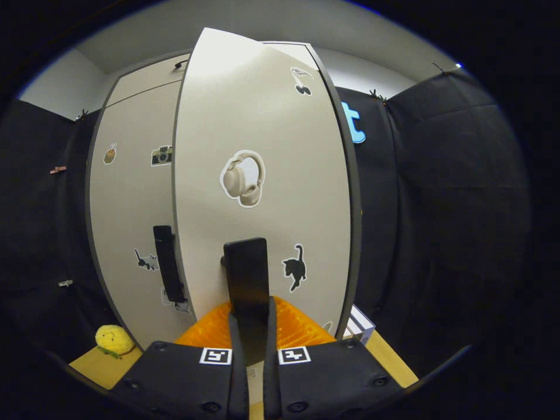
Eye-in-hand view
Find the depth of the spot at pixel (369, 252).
The depth is 70.6 centimeters.
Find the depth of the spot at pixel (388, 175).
The depth is 68.9 centimeters.
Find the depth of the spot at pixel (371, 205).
The depth is 70.6 centimeters.
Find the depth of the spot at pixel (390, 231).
The depth is 69.2 centimeters.
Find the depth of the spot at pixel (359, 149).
The depth is 69.8 centimeters.
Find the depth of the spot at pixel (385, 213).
The depth is 69.8 centimeters.
